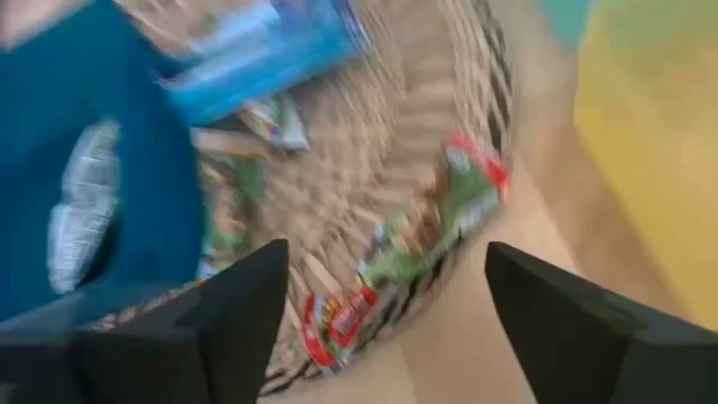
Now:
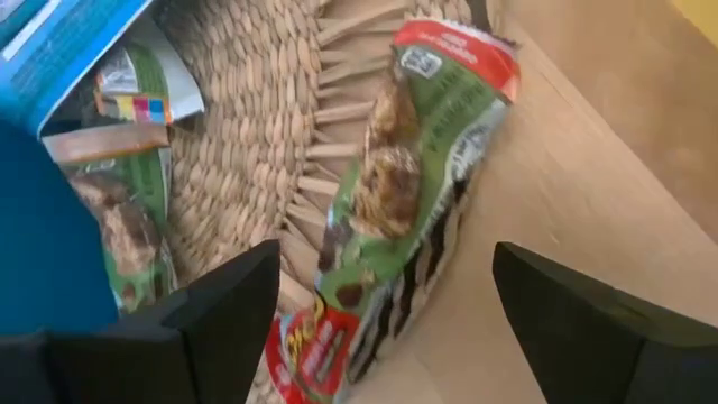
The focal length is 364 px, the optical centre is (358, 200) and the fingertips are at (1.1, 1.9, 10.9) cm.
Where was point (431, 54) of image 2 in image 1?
[467, 158]
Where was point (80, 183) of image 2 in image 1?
[207, 165]
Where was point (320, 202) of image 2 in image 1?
[362, 226]
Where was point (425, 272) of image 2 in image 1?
[425, 287]
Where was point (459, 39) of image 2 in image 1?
[484, 154]
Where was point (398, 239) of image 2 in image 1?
[418, 257]
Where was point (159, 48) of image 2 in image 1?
[287, 99]
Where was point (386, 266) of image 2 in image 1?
[406, 271]
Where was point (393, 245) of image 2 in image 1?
[413, 259]
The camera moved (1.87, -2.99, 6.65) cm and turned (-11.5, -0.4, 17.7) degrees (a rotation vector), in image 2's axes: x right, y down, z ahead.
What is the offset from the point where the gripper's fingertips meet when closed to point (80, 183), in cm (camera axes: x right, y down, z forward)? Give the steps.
In image 1: (207, 165)
Lens distortion: small
Corrected for the turn = (207, 165) rotated by (11.5, 0.4, -17.7) degrees = (191, 140)
Parallax in x = 191 − 80 = 111 px
Pixels from centre = 191 − 358 = -167 px
Depth = (focal length × move right − pixels from centre × move ahead) ÷ parallax = (364 × 1.87 − (-167) × 6.65) ÷ 111 = (680.68 − (-1110.55)) ÷ 111 = 1791.23 ÷ 111 = 16.1 cm
Right of the camera ≈ -12.5 cm
Down from the camera ≈ -0.8 cm
Offset = (right, down, depth) − fingertips = (-12.5, -0.8, 16.1) − (1.1, 1.9, 10.9) = (-13.6, -2.7, 5.2) cm
If I closed now, would that point be between the fingertips? no
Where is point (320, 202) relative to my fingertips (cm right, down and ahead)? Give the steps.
In image 1: (362, 226)
Lens distortion: small
Corrected for the turn = (362, 226) rotated by (11.5, 0.4, -17.7) degrees = (361, 151)
Parallax in y = 151 − 202 = -51 px
Pixels from centre = 151 − 200 = -49 px
Depth = (focal length × move down − pixels from centre × move ahead) ÷ parallax = (364 × (-2.99) − (-49) × 6.65) ÷ (-51) = (-1088.36 − (-325.85)) ÷ (-51) = -762.51 ÷ (-51) = 15.0 cm
Right of the camera = (x − centre x) × depth ÷ focal length = (320 − 358) × 15.0 ÷ 364 = -1.6 cm
Down from the camera = (y − centre y) × depth ÷ focal length = (202 − 200) × 15.0 ÷ 364 = 0.1 cm
Offset = (right, down, depth) − fingertips = (-1.6, 0.1, 15.0) − (1.1, 1.9, 10.9) = (-2.7, -1.8, 4.1) cm
If I closed now, would that point be between the fingertips? no
